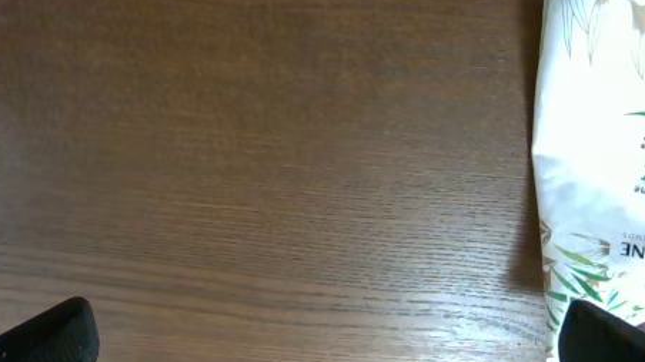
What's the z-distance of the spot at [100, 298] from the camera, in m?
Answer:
0.259 meters
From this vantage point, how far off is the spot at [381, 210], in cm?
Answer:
23.7 centimeters
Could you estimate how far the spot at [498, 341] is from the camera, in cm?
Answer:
26.4 centimeters
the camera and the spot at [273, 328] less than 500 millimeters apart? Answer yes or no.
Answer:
Yes
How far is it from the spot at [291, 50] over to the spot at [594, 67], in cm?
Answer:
12.5 centimeters
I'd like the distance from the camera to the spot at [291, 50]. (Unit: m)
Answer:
0.210 meters
